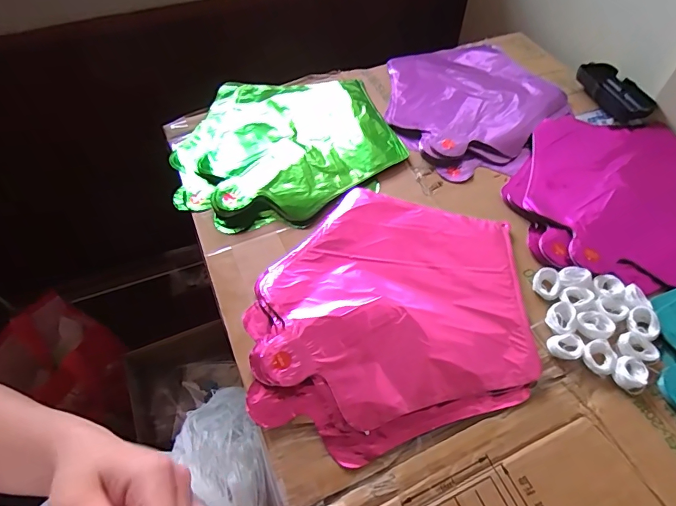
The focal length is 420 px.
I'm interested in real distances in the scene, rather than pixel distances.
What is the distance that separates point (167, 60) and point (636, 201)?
93.8 centimetres

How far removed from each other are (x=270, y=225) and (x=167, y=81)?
740 millimetres

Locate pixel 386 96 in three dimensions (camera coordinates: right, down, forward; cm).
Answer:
(6.7, -21.5, 57.3)

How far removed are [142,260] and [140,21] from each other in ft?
2.449

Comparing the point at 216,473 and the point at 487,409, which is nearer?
the point at 487,409

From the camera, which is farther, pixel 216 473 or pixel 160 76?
pixel 160 76

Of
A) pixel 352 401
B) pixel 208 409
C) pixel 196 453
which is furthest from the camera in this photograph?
pixel 208 409

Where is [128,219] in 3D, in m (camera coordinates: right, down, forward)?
(-0.624, -0.101, 1.247)

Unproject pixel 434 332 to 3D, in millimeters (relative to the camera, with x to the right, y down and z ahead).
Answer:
(83, 68, 360)

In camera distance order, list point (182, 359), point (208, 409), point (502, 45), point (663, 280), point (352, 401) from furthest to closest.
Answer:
point (182, 359), point (502, 45), point (208, 409), point (663, 280), point (352, 401)

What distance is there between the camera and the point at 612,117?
21.89 inches

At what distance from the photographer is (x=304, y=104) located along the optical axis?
570 mm

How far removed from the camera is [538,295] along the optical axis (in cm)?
39.0

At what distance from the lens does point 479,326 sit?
0.365 meters

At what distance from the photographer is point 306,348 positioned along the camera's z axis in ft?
1.136

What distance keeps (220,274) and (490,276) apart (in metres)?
0.260

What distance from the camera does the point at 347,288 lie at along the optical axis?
1.263 feet

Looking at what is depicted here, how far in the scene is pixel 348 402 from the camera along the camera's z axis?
32.8 centimetres

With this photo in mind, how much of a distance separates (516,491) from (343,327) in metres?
0.174

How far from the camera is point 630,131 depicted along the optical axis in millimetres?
539

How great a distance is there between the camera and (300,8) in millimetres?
944

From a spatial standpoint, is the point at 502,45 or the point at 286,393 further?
the point at 502,45
